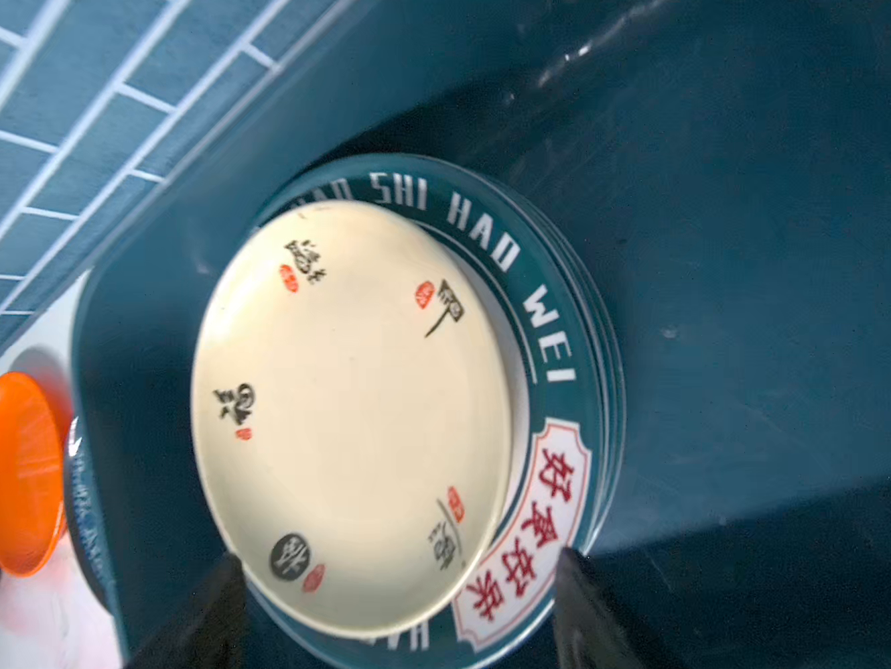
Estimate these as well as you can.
gripper tip distance to the cream-yellow plate at 348,426: 3.6 inches
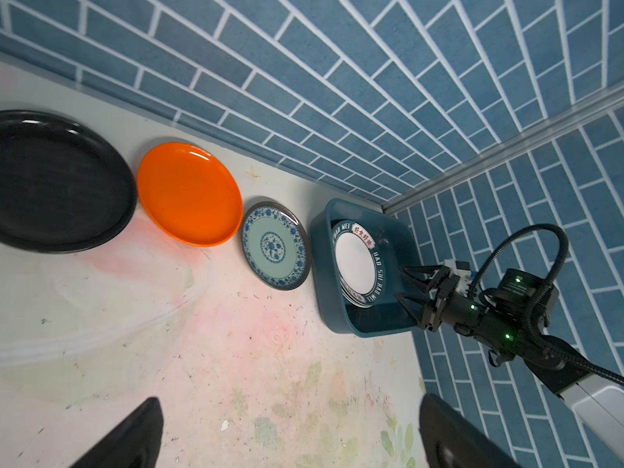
gripper tip distance to the black plate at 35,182: 13.4 inches
